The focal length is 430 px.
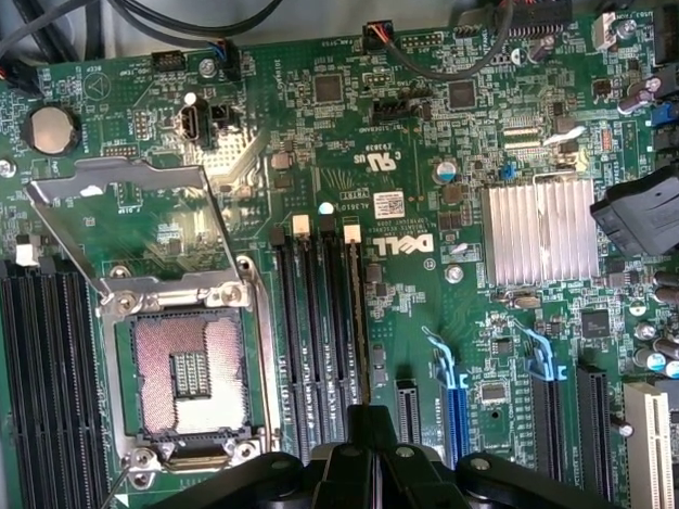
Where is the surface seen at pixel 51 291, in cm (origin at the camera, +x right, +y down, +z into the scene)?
(-13.0, 1.7, 18.9)

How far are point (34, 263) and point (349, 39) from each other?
0.544 ft

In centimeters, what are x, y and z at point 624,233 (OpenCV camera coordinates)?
(8.8, -0.6, 13.1)

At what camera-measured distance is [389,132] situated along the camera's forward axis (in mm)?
190

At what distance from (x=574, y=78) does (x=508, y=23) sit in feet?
0.183

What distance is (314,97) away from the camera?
0.190m

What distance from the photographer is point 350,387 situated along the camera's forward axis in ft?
0.628

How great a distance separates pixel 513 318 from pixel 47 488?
22.8cm

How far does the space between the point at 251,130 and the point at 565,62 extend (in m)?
0.143

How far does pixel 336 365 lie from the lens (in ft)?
0.625

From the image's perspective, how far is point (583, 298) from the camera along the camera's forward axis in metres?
0.192

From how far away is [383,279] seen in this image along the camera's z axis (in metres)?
0.192

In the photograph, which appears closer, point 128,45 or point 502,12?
point 502,12

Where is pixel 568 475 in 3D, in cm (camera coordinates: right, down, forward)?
(10.5, 10.1, 19.4)

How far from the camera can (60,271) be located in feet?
0.580

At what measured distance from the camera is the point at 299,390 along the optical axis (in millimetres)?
191

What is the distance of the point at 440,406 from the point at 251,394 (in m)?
0.087

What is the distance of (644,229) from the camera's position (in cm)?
12.7

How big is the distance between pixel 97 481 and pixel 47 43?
0.205m
